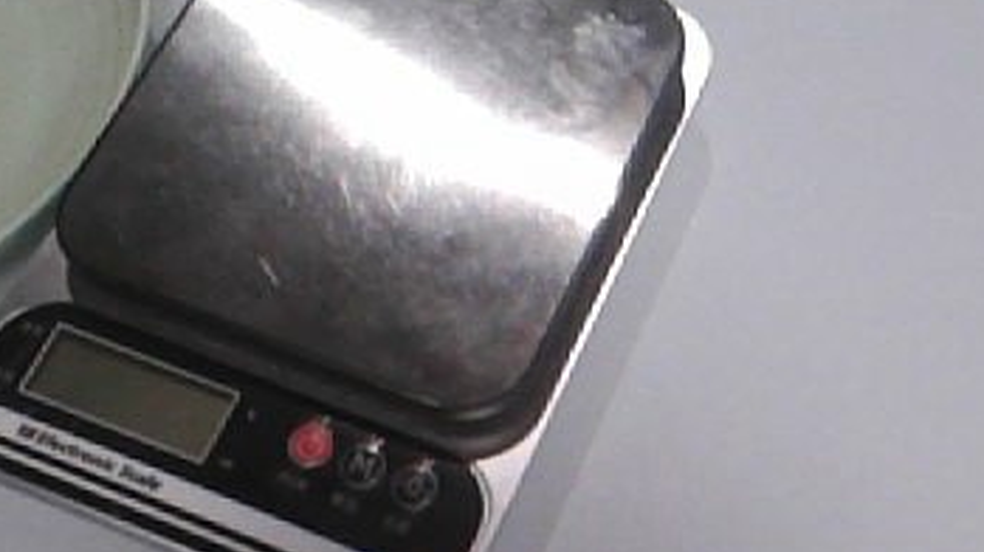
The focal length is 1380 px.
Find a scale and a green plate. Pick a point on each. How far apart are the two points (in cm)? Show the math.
Scale: pixel (345, 226), depth: about 36.6 cm
Green plate: pixel (1, 57), depth: about 42.9 cm
Gap across the image: about 12.7 cm
Depth gap = 42.9 - 36.6 = 6.3 cm
Straight-line distance = sqrt(gap across the image^2 + depth gap^2) = sqrt(12.7^2 + 6.3^2) = 14.2 cm
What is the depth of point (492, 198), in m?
0.369
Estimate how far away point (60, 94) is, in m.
0.421
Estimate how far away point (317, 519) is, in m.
0.347
